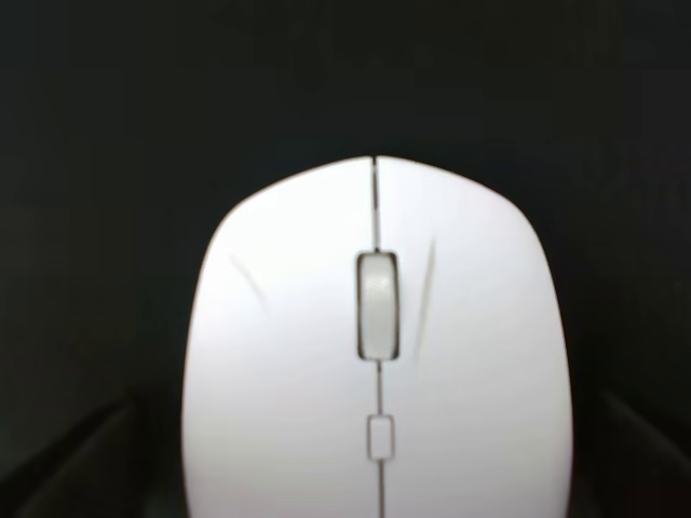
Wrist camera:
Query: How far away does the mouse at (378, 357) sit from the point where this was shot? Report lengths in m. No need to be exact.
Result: 0.10 metres
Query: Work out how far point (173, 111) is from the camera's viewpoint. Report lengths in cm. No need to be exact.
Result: 12 centimetres
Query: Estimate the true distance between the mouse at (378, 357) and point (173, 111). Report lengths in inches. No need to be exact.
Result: 2 inches
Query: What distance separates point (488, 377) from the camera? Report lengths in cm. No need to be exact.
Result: 10 centimetres
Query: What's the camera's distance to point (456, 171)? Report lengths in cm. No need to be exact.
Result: 12 centimetres
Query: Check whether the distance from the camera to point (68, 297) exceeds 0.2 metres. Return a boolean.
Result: false
